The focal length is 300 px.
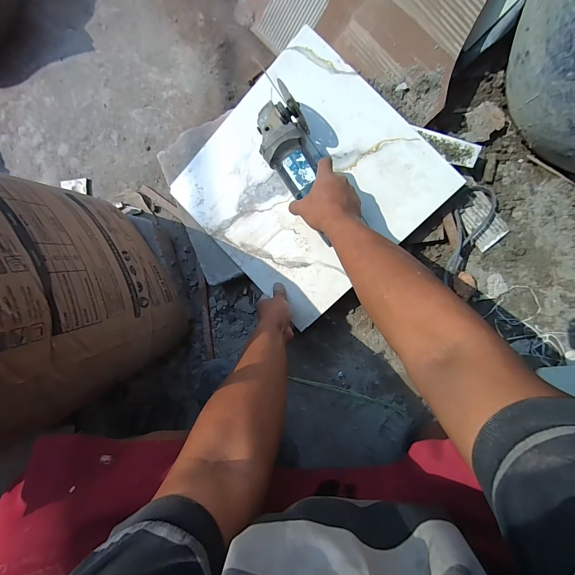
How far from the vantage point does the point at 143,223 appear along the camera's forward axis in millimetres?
622

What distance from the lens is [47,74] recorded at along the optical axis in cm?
72.5

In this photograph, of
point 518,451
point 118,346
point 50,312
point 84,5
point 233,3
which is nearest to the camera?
point 518,451

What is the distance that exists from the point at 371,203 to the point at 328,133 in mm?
148

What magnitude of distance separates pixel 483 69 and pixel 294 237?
44.8cm

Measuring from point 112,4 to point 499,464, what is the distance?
112.6 cm

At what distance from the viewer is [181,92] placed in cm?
67.9

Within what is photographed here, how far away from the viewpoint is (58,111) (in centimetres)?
70.8

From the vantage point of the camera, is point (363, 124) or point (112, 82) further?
point (112, 82)

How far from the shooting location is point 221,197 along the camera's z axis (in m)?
0.590

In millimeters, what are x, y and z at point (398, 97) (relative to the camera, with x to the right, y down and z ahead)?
(198, -340, 540)

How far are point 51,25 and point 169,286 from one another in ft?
2.475

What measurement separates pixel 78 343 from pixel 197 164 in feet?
1.271

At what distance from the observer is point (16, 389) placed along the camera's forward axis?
0.314 meters

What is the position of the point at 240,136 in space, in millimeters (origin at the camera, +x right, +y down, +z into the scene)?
(-89, -287, 571)

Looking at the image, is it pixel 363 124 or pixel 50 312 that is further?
pixel 363 124

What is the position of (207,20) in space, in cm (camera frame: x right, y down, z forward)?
(-18.1, -60.4, 67.9)

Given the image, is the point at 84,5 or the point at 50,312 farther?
the point at 84,5

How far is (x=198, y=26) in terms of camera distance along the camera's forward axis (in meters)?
0.685

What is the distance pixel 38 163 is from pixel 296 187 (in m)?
0.648

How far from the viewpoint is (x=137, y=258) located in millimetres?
537

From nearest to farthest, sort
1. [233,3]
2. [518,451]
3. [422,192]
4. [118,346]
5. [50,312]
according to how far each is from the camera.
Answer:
[518,451] < [50,312] < [118,346] < [422,192] < [233,3]

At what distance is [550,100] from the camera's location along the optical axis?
1.366 feet
